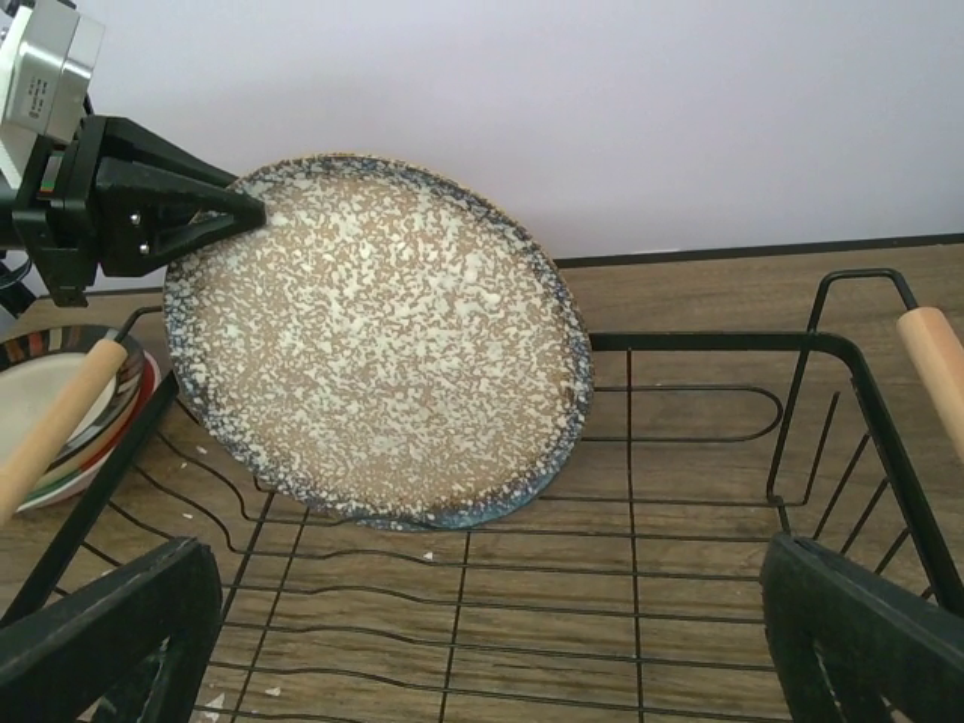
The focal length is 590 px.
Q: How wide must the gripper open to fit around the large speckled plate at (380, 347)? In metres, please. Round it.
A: 0.24 m wide.
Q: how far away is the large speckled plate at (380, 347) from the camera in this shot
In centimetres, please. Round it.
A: 37 cm.
